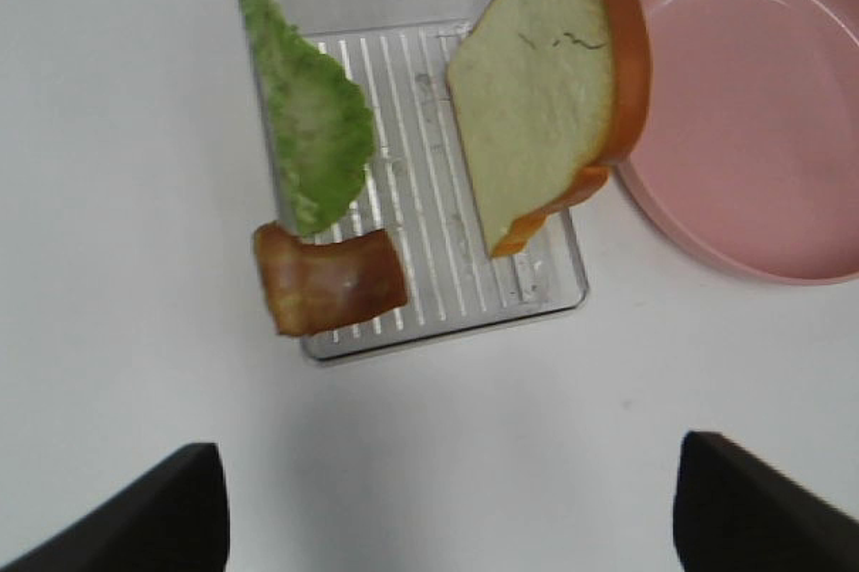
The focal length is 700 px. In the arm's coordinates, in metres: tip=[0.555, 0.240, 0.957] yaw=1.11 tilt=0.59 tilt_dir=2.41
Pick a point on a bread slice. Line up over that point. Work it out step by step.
Bread slice: pixel (550, 78)
Spot straight below the gripper: (352, 458)
Gap right in the image: about 0.068 m
Gap up in the image: about 0.156 m
Image right, in the arm's axes = (cos(yaw), sin(yaw)) = (cos(1.11), sin(1.11)) = (0.445, 0.896)
Image up, in the arm's axes = (-sin(yaw), cos(yaw)) = (-0.896, 0.445)
Move = gap right * image right + gap up * image up = 0.068 * (0.445, 0.896) + 0.156 * (-0.896, 0.445) = (-0.110, 0.130) m
New position = tip + move = (0.555, 0.240) + (-0.110, 0.130) = (0.445, 0.370) m
Length of the move = sqrt((-0.110)^2 + 0.130^2) = 0.170 m
Lined up before the move (within 0.02 m)? 0.170 >= 0.02, so no
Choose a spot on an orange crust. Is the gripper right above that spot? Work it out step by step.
Orange crust: pixel (628, 31)
Spot straight below the gripper: (352, 458)
Gap right in the image: about 0.082 m
Gap up in the image: about 0.154 m
Image right, in the arm's axes = (cos(yaw), sin(yaw)) = (cos(1.11), sin(1.11)) = (0.445, 0.896)
Image up, in the arm's axes = (-sin(yaw), cos(yaw)) = (-0.896, 0.445)
Move = gap right * image right + gap up * image up = 0.082 * (0.445, 0.896) + 0.154 * (-0.896, 0.445) = (-0.101, 0.142) m
New position = tip + move = (0.555, 0.240) + (-0.101, 0.142) = (0.454, 0.382) m
Length of the move = sqrt((-0.101)^2 + 0.142^2) = 0.174 m
Lined up (within 0.02 m)? 0.174 >= 0.02, so no
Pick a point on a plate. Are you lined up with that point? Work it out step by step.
Plate: pixel (767, 162)
Spot straight below the gripper: (352, 458)
Gap right in the image: about 0.233 m
Gap up in the image: about 0.172 m
Image right, in the arm's axes = (cos(yaw), sin(yaw)) = (cos(1.11), sin(1.11)) = (0.445, 0.896)
Image up, in the arm's axes = (-sin(yaw), cos(yaw)) = (-0.896, 0.445)
Move = gap right * image right + gap up * image up = 0.233 * (0.445, 0.896) + 0.172 * (-0.896, 0.445) = (-0.050, 0.285) m
New position = tip + move = (0.555, 0.240) + (-0.050, 0.285) = (0.505, 0.525) m
Length of the move = sqrt((-0.050)^2 + 0.285^2) = 0.289 m
Lined up (within 0.02 m)? 0.289 >= 0.02, so no
